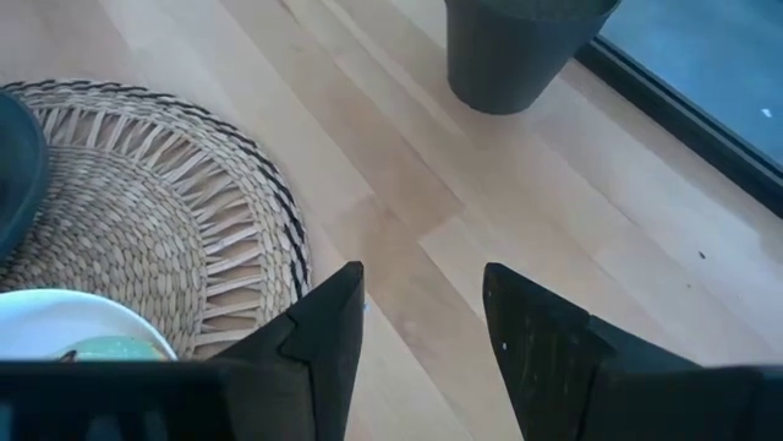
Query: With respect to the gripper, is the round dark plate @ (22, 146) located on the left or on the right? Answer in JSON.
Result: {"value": "left"}
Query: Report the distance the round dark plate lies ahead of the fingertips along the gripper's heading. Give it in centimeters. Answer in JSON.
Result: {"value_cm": 17.0}
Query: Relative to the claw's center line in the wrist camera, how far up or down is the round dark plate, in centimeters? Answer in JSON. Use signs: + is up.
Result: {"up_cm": 0.8}
